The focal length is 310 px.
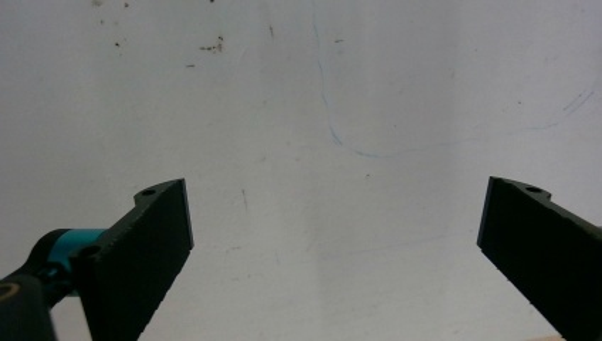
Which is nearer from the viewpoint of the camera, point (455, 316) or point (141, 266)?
point (141, 266)

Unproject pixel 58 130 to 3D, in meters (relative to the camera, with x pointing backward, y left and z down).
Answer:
(-0.189, 0.149, -0.025)

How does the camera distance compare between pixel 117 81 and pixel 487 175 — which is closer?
pixel 117 81

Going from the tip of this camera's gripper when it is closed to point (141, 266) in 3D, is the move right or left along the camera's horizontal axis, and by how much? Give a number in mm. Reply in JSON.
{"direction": "left", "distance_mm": 46}

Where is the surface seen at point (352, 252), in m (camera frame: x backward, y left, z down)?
(-0.231, -0.039, 0.061)

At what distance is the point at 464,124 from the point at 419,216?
0.234ft

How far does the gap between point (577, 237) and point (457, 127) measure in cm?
15.2

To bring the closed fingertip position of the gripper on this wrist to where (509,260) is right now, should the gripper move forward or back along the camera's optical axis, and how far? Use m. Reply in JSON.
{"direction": "back", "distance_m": 0.024}

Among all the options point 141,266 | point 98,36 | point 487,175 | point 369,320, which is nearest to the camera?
point 141,266

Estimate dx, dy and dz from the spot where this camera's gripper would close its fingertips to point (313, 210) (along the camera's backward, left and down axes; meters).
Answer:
(-0.105, 0.000, 0.022)

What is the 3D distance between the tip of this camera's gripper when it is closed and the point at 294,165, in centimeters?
9.5

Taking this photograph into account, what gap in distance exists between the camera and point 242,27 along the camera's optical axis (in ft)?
0.580

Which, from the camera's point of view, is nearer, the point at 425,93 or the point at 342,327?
the point at 425,93

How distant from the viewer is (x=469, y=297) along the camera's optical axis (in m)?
0.252

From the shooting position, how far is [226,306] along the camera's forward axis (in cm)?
23.9

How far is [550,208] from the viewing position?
0.074 m

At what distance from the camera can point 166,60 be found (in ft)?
0.591

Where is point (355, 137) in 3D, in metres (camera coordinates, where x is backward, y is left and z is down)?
(-0.203, -0.036, -0.022)

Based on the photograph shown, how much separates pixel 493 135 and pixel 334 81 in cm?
11.6

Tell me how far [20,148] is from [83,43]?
3.13 inches

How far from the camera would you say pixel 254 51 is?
18.2 cm

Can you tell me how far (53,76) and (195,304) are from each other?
181mm

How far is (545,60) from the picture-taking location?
0.194 m

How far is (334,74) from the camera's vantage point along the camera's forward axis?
0.620 feet

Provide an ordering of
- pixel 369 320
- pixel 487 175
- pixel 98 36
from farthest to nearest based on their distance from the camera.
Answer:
pixel 369 320
pixel 487 175
pixel 98 36

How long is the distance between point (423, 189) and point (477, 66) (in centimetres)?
8.7

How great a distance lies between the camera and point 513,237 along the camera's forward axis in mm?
86
